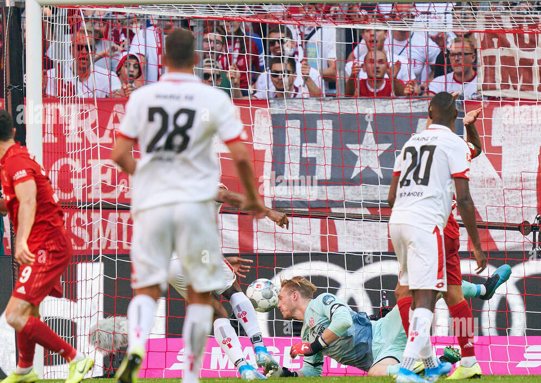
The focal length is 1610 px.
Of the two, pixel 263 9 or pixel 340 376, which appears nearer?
pixel 340 376

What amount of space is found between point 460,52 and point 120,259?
6.28 m

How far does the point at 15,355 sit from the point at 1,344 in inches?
7.8

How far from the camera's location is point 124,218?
810 inches

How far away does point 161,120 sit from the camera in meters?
8.67

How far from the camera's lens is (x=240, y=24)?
76.0 ft

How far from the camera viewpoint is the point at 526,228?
18918 millimetres

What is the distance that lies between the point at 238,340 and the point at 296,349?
101 centimetres

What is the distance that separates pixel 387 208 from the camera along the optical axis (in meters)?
20.3

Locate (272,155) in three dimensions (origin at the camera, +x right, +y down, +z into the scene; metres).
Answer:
(0.02, -0.47, 20.95)

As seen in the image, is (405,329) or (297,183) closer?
(405,329)

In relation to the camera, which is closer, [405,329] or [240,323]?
[405,329]

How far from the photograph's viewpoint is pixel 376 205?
20486mm

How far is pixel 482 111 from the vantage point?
65.9 feet

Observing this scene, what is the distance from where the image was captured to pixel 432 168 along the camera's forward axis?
12.2m

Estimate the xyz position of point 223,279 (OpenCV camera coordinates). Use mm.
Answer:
(-436, 824, 15036)

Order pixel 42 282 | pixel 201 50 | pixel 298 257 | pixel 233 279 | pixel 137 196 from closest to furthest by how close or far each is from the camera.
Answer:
pixel 137 196 → pixel 42 282 → pixel 233 279 → pixel 298 257 → pixel 201 50

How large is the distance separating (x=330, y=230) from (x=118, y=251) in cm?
269

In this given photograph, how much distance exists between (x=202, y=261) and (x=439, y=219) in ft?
12.3

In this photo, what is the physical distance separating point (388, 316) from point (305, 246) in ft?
12.9

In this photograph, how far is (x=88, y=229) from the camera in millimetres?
20538

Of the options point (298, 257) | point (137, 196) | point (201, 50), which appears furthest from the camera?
point (201, 50)

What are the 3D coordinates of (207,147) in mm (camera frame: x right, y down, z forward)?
(-346, -241, 8836)
